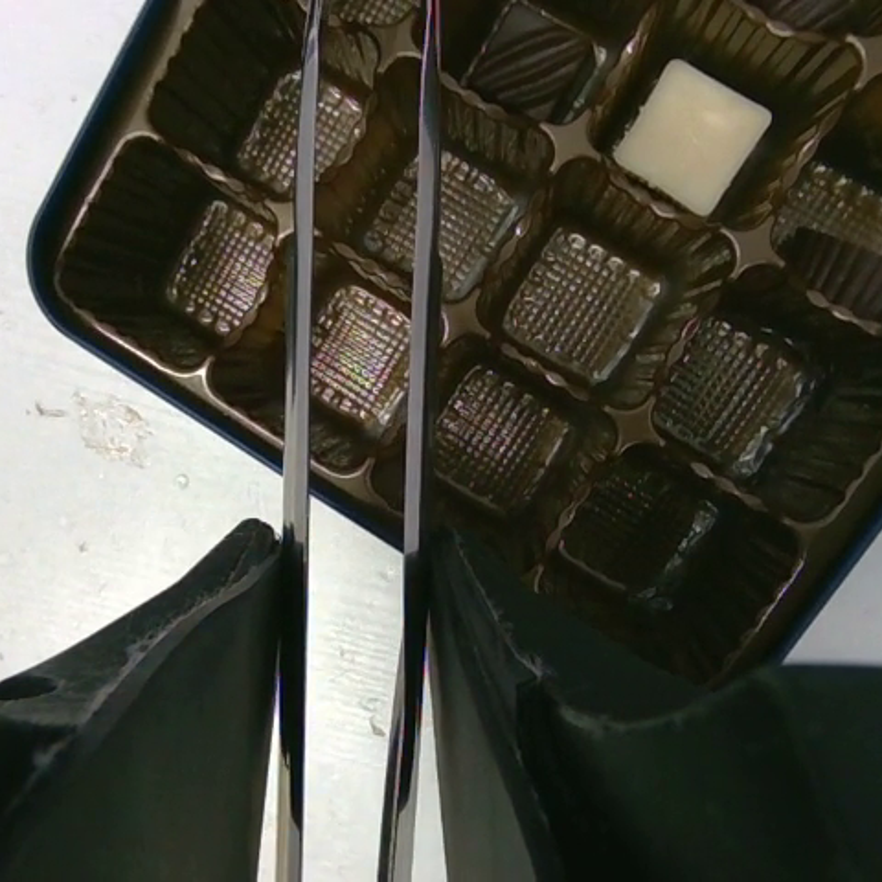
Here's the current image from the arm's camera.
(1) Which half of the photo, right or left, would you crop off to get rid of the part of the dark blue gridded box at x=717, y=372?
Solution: right
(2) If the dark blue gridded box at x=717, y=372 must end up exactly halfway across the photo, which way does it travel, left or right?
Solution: left
